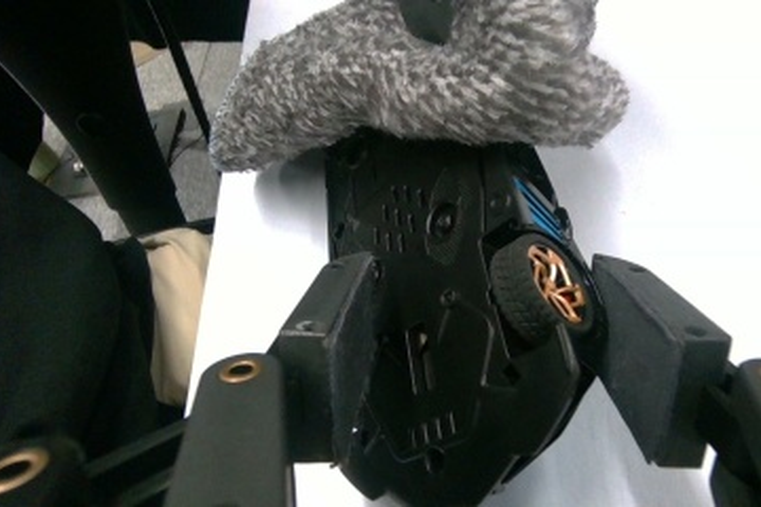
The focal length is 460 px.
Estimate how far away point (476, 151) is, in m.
0.090
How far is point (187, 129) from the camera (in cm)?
127.6
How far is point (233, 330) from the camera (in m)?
0.148
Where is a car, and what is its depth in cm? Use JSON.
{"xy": [453, 326], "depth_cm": 8.1}
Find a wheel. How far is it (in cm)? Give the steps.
Pixel: (537, 288)
Edges: (522, 238), (554, 323)
Size in pixels = sqrt((554 - 522)^2 + (323 - 238)^2) = 91 px
Actual size ≈ 1.5 cm
Distance from the camera = focal length * actual size / size in pixels = 460 * 1.5 / 91 = 7.6 cm
